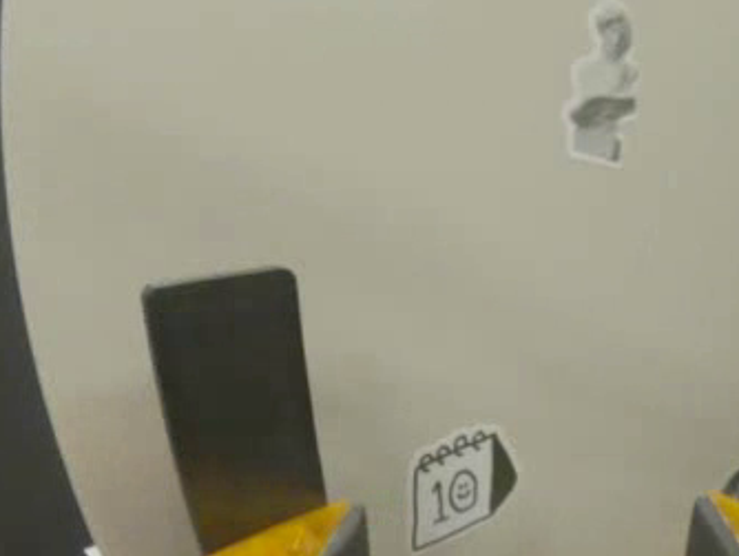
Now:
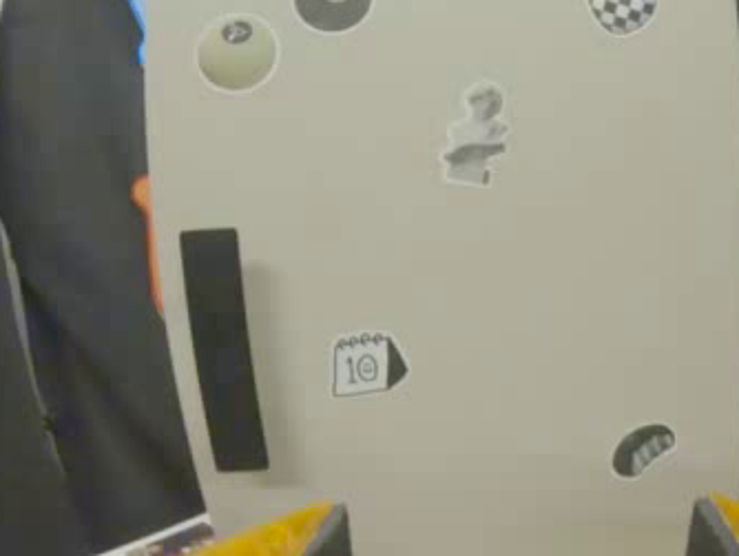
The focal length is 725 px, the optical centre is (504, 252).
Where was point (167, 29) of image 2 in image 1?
moved
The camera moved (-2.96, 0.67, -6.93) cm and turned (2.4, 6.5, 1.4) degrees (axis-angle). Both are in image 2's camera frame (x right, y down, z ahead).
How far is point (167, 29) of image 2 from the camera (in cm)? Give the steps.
In image 1: it moved, so can't triangulate
Depth ≈ 31.6 cm
